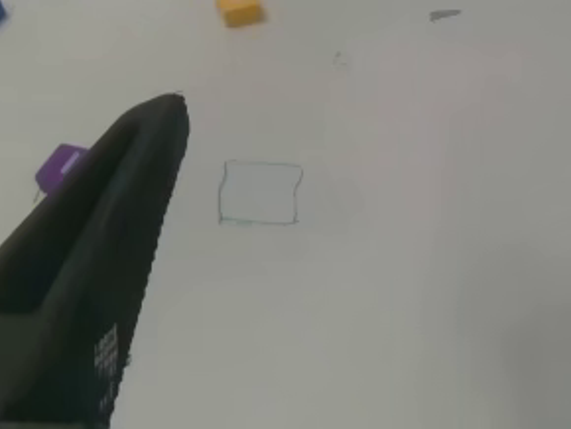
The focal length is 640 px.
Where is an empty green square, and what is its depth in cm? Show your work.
Location: (262, 193)
Edges: (219, 191), (296, 194)
Span in pixels = √((296 − 219)² + (194 − 191)²) = 77 px
Physical span ≈ 4.8 cm
Depth = focal length × physical span ÷ span in pixels = 640 × 4.8 ÷ 77 = 39.9 cm
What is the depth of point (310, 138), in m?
0.432
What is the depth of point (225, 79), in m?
0.471
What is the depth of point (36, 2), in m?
0.530
